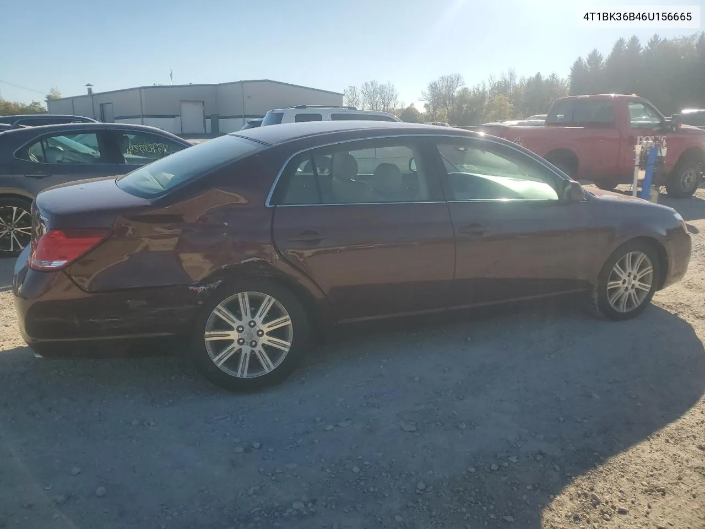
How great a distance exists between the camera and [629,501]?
2764 mm

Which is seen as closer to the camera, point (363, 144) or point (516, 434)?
point (516, 434)

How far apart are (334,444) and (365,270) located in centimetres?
121

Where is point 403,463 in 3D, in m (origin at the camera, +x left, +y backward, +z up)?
(-0.27, -3.01, -1.04)

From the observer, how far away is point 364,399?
3.68 metres

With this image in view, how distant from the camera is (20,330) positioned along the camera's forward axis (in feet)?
11.3

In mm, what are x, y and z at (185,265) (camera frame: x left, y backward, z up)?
(990, -3410, -8)

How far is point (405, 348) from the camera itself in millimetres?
4445

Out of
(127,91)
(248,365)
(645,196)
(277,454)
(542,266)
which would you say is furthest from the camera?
(127,91)

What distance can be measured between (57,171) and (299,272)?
4818mm

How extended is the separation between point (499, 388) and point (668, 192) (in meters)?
10.6

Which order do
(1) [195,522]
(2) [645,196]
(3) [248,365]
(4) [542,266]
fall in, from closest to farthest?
(1) [195,522] → (3) [248,365] → (4) [542,266] → (2) [645,196]

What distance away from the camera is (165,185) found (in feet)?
12.0

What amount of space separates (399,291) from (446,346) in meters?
0.74

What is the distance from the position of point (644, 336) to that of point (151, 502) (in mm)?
3921

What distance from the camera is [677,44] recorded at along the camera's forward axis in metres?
53.9

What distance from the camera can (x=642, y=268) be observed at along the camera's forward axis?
5.01 metres

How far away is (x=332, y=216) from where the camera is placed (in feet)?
12.5

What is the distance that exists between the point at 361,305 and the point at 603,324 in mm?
2343

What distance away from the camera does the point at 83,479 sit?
2.82m

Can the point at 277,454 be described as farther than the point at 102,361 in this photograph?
No

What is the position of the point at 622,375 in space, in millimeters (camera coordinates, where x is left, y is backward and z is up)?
(-1892, -4035, -777)
